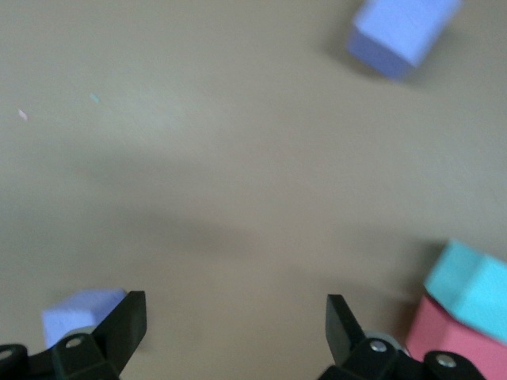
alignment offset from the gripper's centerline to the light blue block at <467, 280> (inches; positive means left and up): [-7.6, -0.9]
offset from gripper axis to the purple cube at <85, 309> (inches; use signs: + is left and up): [6.9, -3.1]
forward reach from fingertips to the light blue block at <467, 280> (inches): 3.8
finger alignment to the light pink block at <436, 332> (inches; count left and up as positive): [-7.1, -3.1]
